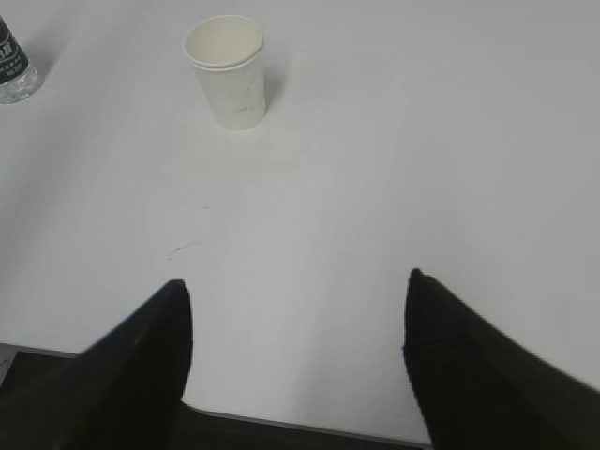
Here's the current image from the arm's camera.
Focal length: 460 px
Q: To aim at the paper cup, where should the TCP go, across and up or down? A rough figure will do.
A: Left by 6 cm and up by 3 cm
Q: What advance is still needed to bring the fingertips level with the paper cup? A rough figure will do.
A: 37 cm
